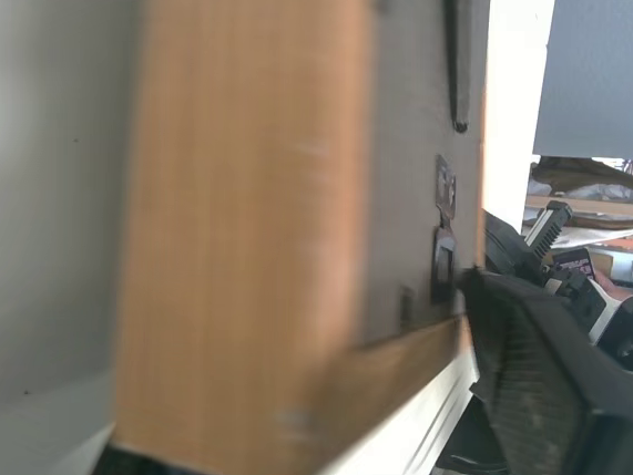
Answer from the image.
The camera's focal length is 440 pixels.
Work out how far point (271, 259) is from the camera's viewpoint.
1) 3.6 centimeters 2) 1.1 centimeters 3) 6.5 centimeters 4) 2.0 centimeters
3)
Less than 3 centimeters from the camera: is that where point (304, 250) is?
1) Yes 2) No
2)
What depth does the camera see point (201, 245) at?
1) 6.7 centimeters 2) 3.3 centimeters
1)
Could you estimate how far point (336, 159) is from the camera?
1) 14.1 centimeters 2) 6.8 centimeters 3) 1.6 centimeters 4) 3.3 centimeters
2)
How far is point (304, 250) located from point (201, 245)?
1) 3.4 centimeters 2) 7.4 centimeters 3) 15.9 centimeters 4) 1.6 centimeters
4)
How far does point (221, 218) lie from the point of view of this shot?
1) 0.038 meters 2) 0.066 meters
2)
